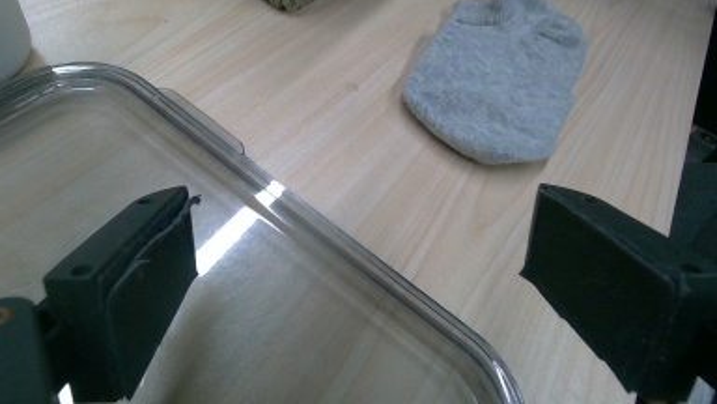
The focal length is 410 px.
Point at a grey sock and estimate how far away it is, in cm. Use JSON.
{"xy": [495, 72], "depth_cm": 21.3}
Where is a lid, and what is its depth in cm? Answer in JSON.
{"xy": [305, 326], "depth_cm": 12.4}
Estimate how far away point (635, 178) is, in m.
0.193
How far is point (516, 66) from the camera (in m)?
0.220
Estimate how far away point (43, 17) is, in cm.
16.9
